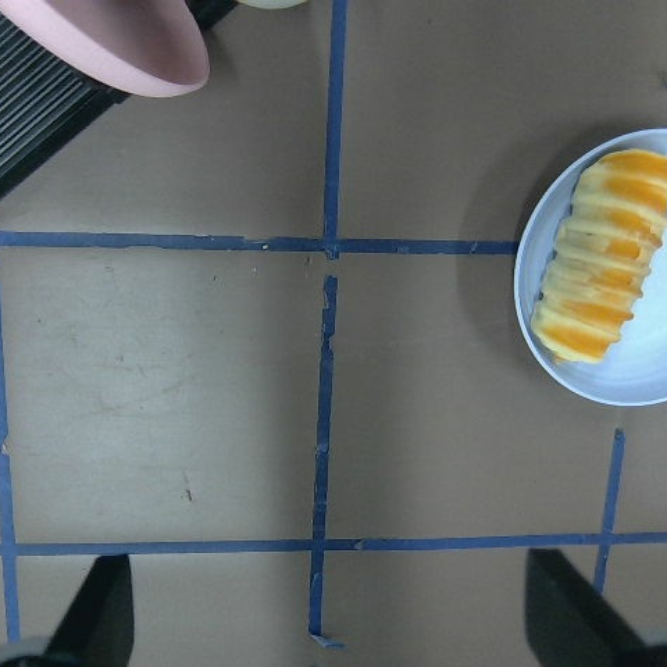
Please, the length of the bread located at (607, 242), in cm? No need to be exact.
15
